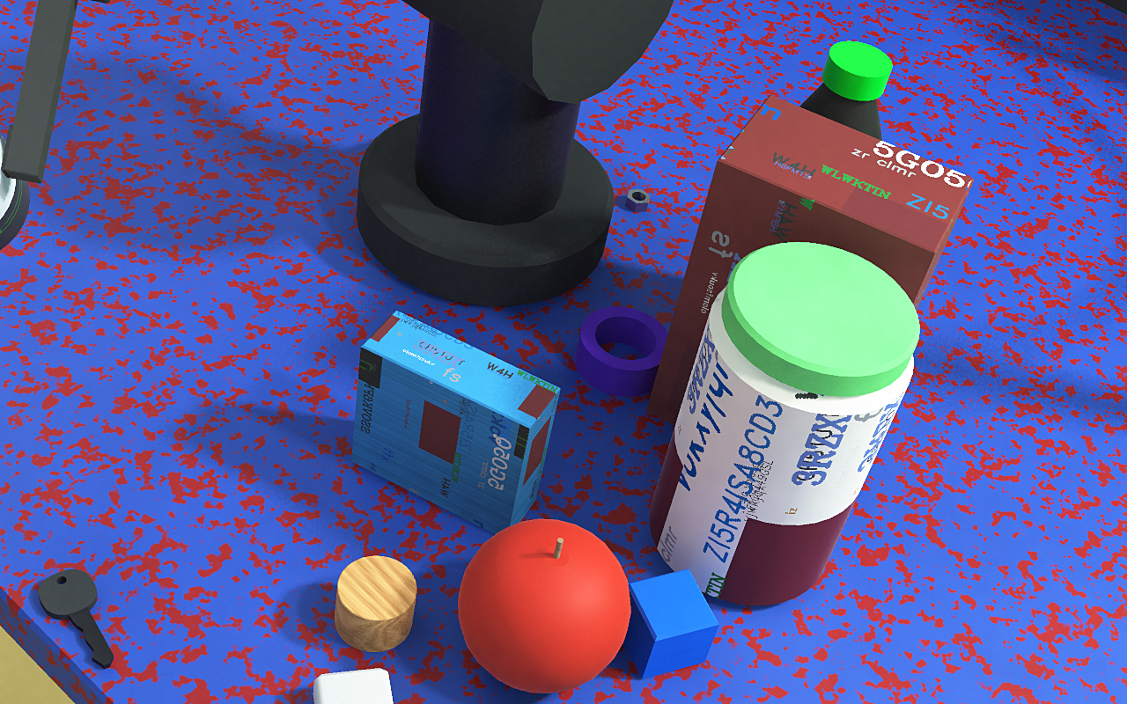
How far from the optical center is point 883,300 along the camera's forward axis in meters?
0.586

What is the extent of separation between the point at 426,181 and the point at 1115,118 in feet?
1.718

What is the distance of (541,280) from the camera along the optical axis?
763 millimetres

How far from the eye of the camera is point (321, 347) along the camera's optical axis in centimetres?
73.0

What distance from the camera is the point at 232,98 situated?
34.18 inches

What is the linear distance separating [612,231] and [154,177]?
25.8 centimetres

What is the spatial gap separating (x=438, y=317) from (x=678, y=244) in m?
0.158

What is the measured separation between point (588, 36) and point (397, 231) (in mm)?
151

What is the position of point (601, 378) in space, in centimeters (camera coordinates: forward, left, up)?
(73.3, -1.9, -1.4)

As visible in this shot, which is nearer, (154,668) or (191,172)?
(154,668)

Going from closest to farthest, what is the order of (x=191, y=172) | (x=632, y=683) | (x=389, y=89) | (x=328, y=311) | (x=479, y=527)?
(x=632, y=683), (x=479, y=527), (x=328, y=311), (x=191, y=172), (x=389, y=89)

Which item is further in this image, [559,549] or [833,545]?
[833,545]

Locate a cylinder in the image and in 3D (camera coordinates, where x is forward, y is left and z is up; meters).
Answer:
(375,604), at (0.596, 0.077, -0.104)

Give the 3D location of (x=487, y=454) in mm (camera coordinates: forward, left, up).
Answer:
(630, 33, -45)

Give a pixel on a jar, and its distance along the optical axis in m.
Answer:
(782,420), 0.568 m

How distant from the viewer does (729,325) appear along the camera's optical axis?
1.882 ft

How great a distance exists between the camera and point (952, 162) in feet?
3.083

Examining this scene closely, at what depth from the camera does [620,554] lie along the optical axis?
0.664 m

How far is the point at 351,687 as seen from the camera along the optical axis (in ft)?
1.885
